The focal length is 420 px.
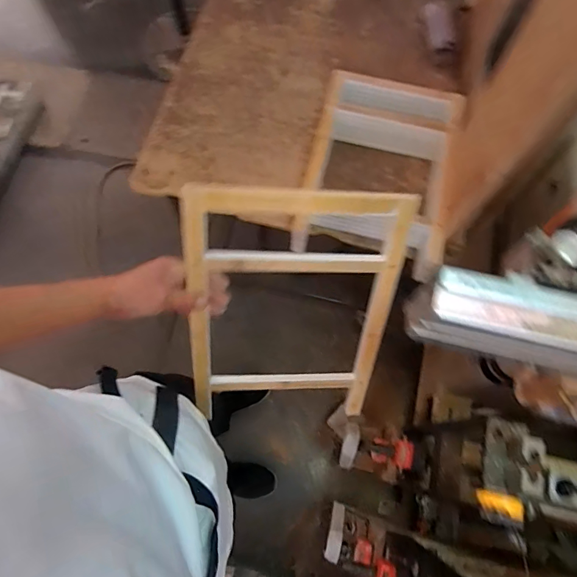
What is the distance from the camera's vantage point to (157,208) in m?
1.662

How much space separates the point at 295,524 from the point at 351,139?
3.815 ft

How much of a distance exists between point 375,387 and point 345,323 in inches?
10.89

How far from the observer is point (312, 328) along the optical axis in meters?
1.480

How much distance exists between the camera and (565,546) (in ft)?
4.177

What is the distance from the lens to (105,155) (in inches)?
76.88

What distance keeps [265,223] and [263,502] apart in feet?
3.104

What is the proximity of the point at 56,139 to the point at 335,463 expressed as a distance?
1915 mm

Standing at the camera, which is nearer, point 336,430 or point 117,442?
point 117,442

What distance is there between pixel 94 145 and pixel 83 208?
0.554m

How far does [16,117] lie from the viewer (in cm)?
201.6

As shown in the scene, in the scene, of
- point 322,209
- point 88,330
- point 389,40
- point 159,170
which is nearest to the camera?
point 322,209

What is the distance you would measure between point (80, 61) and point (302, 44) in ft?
5.319

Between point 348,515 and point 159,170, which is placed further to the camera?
point 348,515

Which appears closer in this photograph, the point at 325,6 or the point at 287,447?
the point at 325,6

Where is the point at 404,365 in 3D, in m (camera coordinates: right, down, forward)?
(0.417, 0.281, 1.499)

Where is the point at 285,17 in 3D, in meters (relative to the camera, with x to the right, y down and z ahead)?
(-0.008, -0.730, 1.170)

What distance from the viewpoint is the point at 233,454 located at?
138.1cm

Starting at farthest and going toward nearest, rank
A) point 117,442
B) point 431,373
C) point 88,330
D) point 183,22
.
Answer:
point 183,22, point 88,330, point 431,373, point 117,442

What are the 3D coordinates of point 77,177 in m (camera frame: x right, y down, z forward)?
(-0.906, -0.473, 1.826)

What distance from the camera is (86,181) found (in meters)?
1.778

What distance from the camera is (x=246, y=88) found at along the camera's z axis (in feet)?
3.497

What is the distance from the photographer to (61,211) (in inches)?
64.33
